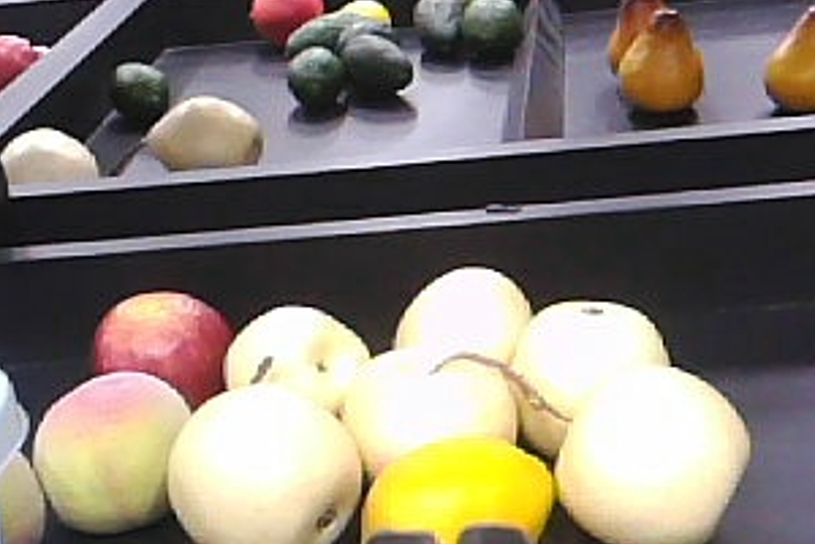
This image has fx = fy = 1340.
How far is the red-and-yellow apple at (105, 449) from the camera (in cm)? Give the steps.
Physical size ≈ 7.8 cm
Endpoints: (87, 530), (124, 371)
Apparent size = √((124 − 87)² + (530 − 371)²) = 163 px
Depth = focal length × physical size ÷ apparent size = 1340 × 7.8 ÷ 163 = 64.1 cm
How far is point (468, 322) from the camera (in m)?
0.683
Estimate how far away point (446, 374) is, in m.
0.626
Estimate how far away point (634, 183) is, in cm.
89.6
